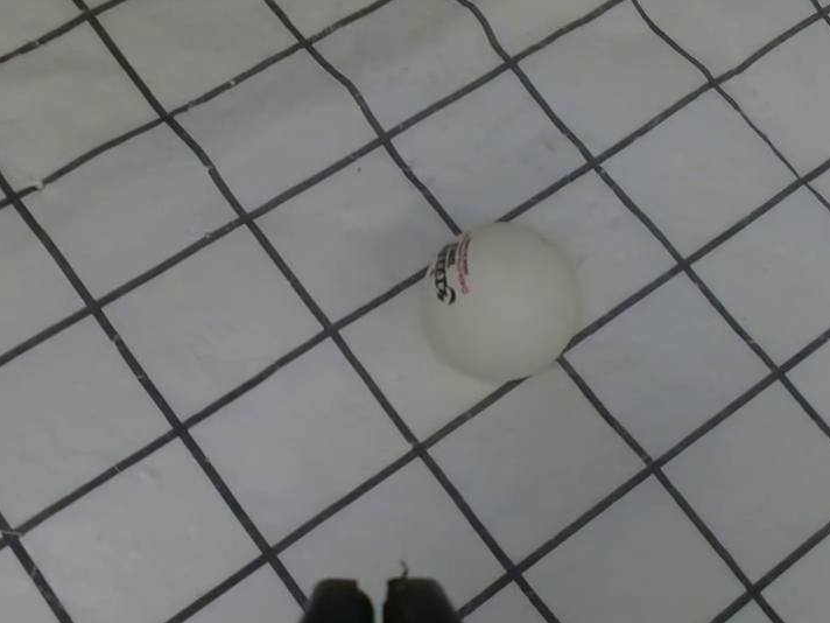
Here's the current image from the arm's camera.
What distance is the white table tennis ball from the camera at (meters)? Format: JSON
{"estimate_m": 0.251}
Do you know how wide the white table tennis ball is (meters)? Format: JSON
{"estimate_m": 0.038}
